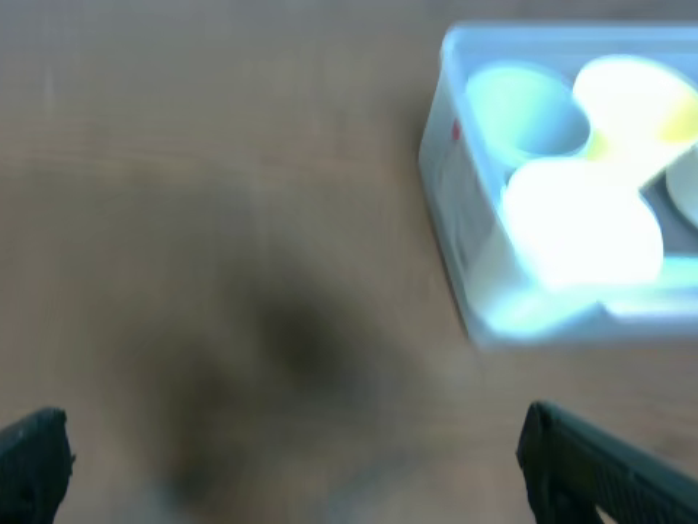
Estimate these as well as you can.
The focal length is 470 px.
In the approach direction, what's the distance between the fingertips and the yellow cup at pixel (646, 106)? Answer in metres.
approx. 0.238 m
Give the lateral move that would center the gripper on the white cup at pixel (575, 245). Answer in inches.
right by 5.4 in
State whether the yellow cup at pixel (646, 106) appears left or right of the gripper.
right
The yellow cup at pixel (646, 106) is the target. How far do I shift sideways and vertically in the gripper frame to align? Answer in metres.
right by 0.227 m; up by 0.031 m
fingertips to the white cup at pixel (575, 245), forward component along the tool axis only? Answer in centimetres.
approx. 13.1 cm
